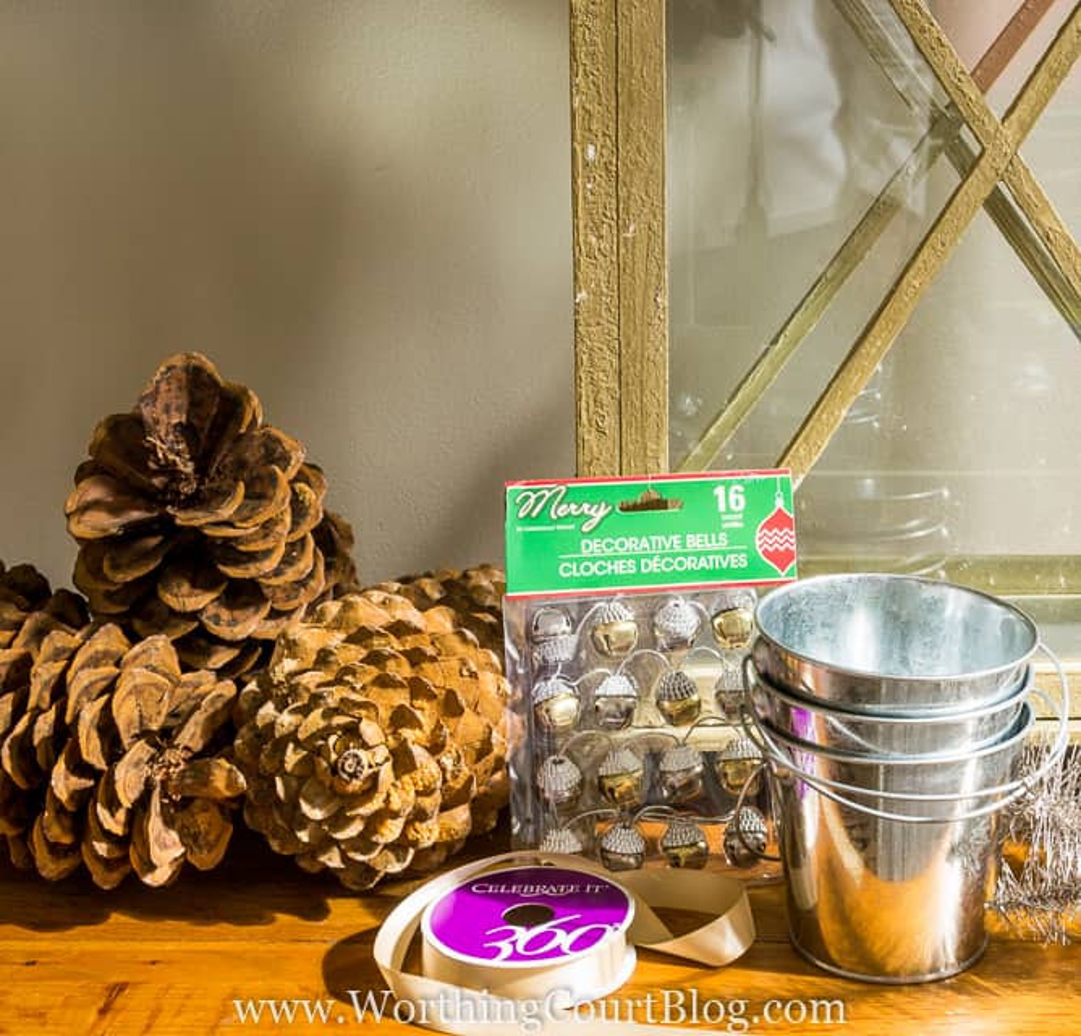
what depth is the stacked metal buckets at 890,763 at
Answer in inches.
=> Close to 25.3 in.
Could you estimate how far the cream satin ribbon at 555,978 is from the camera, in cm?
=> It's 65.9 cm away.
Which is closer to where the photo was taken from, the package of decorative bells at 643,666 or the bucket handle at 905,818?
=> It looks like the bucket handle is nearer.
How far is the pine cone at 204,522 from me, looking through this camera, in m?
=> It's about 0.743 m away.
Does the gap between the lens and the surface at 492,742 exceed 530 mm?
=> Yes
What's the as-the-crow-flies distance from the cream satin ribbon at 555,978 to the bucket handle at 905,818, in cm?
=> Close to 13.4 cm.
